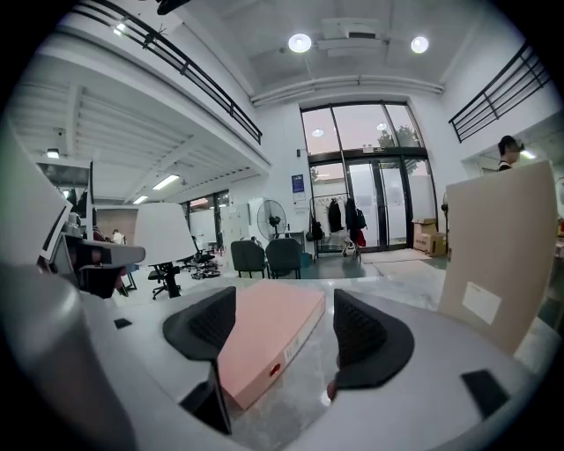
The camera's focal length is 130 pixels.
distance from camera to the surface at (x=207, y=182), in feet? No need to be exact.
13
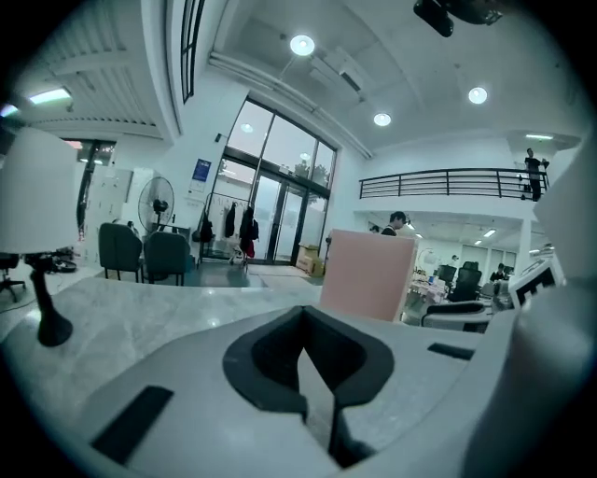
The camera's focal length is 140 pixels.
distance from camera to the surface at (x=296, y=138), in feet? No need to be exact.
13
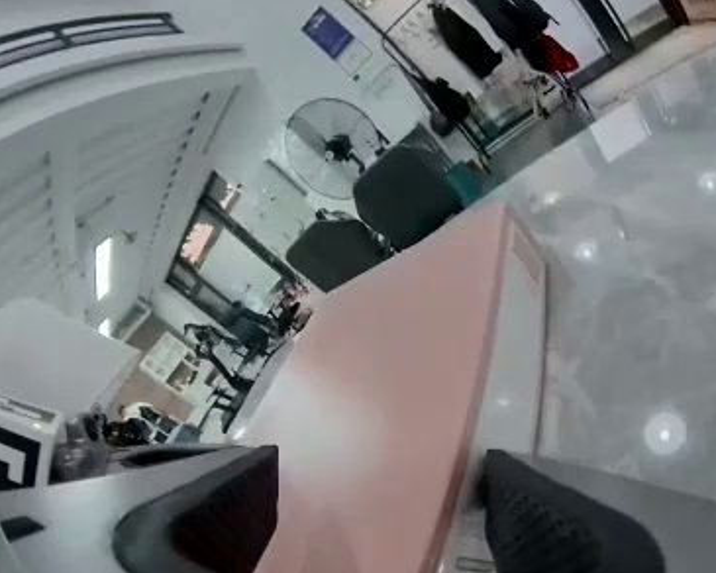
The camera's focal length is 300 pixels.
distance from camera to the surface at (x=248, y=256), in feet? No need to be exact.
15
